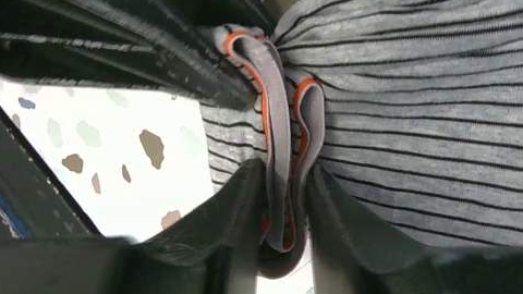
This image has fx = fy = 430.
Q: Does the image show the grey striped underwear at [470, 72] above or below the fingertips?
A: Above
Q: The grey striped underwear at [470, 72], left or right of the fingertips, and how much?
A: Right: 52 mm
